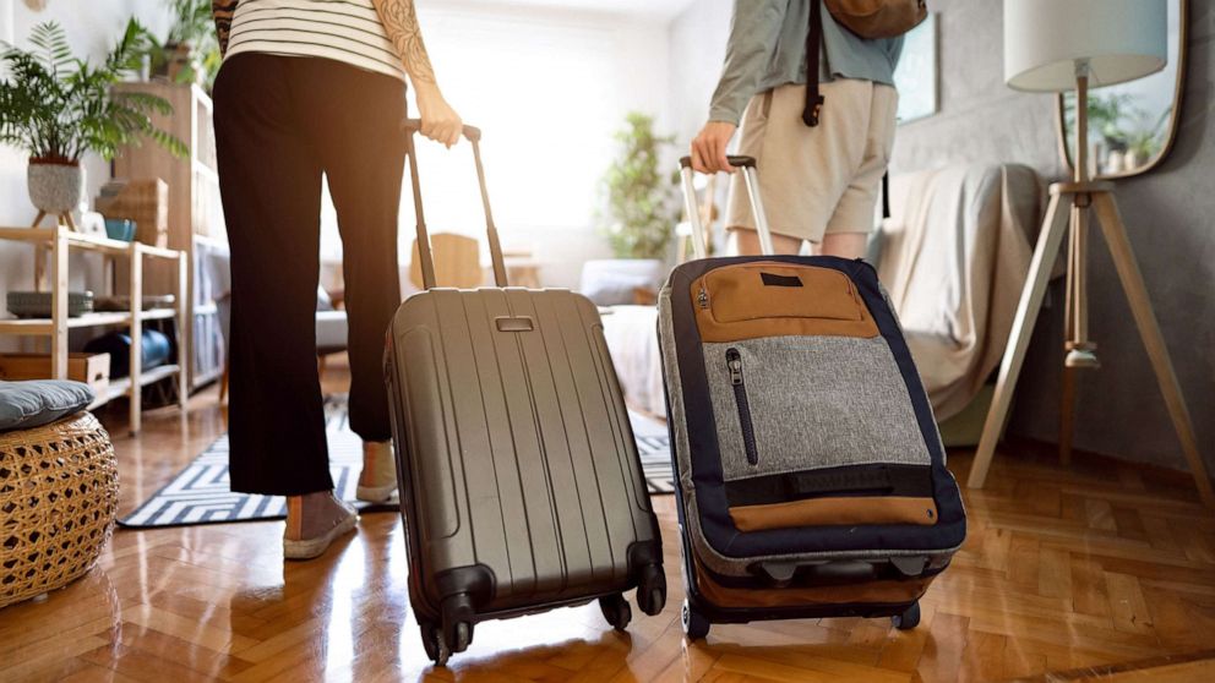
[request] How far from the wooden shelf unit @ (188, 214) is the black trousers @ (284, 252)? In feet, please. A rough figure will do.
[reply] 9
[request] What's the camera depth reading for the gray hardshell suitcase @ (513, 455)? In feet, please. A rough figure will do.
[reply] 6
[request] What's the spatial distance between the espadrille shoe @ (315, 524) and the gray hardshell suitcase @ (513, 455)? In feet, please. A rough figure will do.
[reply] 2
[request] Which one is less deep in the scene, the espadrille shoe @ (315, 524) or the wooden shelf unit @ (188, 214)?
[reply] espadrille shoe
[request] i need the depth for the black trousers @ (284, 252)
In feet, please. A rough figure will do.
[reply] 7
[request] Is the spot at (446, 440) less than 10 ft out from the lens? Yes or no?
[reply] Yes
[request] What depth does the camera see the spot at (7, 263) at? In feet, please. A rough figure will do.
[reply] 12
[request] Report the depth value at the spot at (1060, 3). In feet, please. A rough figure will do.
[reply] 9
